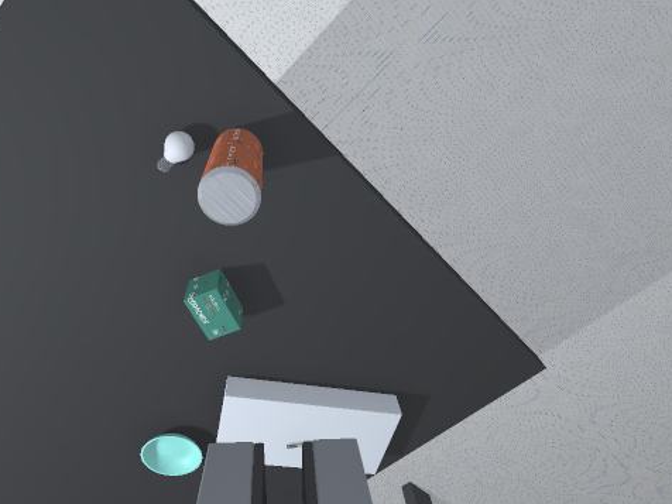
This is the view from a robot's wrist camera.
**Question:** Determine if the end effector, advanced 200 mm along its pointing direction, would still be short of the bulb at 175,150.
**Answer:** Yes.

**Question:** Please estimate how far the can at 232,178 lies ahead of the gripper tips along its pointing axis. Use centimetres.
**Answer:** 29.8 cm.

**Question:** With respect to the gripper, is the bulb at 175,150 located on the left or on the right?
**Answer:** Left.

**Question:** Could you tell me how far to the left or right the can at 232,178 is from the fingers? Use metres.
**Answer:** Left by 0.037 m.

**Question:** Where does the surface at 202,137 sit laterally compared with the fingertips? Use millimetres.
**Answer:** Left by 79 mm.

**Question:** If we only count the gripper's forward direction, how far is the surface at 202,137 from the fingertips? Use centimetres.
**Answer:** 43.2 cm.

